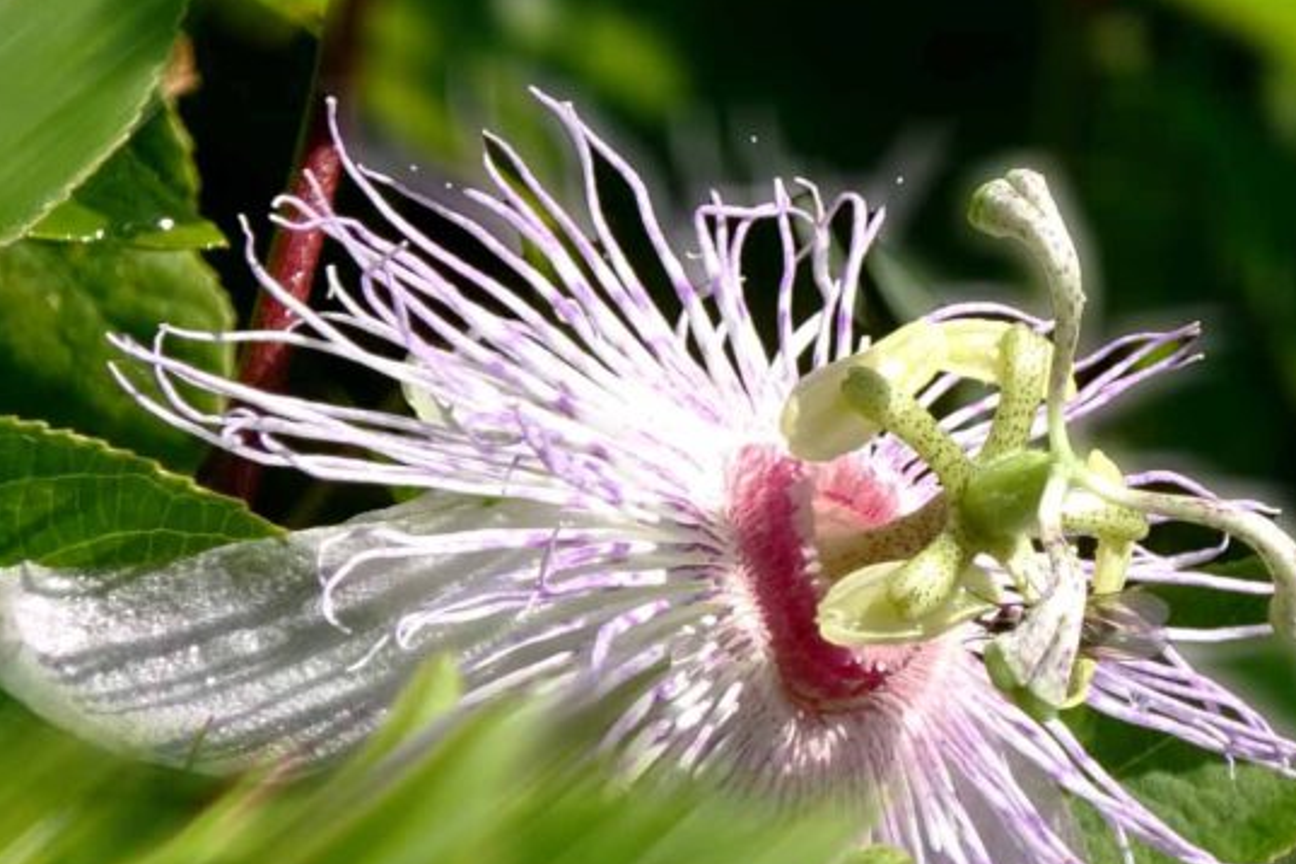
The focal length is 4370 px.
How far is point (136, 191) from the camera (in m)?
0.227
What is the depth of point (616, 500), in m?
0.231
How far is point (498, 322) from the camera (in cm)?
23.0
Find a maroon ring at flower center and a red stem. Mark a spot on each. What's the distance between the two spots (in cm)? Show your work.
Maroon ring at flower center: at (797, 570), depth ≈ 23.8 cm
Red stem: at (278, 314), depth ≈ 22.8 cm
Difference across the image ≈ 3.0 cm
Depth difference = 23.8 − 22.8 = 1.0 cm
Total distance = √(difference across the image² + depth difference²) = √(3.0² + 1.0²) = 3.2 cm
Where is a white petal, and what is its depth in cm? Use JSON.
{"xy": [228, 640], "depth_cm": 21.3}
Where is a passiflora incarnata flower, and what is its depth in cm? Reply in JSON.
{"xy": [727, 614], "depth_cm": 23.4}
